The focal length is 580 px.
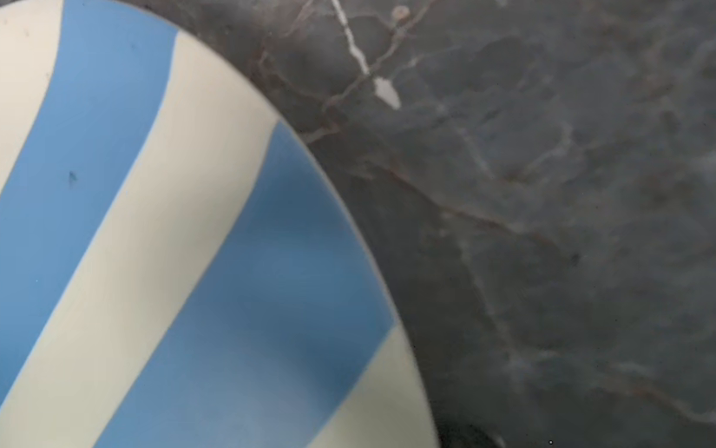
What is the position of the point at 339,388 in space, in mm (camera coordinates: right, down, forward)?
(-4, 26, 107)

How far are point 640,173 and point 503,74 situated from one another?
0.023 m

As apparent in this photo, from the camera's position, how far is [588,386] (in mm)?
102

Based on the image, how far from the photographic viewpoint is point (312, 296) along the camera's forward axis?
4.21 inches

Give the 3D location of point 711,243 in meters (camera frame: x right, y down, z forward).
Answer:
(0.046, 0.001, 0.095)

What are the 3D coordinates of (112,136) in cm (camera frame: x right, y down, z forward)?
(-5.5, -1.8, 12.0)

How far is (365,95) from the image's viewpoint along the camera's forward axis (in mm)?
109

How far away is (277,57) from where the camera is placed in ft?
0.376

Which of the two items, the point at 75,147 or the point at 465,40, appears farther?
the point at 75,147

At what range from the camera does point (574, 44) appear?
0.097 m

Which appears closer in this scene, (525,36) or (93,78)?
(525,36)

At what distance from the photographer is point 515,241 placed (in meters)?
0.103

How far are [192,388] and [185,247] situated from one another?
0.027m

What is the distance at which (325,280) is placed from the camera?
10.6 centimetres

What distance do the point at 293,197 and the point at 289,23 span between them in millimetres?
33

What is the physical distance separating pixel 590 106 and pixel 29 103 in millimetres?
120

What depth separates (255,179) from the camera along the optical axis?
109 mm

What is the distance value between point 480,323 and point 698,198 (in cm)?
3.4

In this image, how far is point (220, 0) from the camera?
118 mm

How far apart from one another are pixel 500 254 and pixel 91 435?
0.098 m
